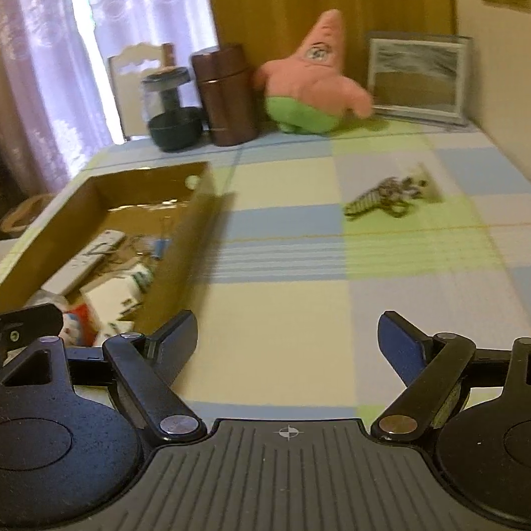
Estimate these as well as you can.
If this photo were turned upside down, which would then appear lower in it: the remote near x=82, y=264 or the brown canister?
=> the brown canister
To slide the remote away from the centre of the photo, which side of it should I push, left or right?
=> right
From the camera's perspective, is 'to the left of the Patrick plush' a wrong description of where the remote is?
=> no
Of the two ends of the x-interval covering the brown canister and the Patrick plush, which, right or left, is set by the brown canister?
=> left
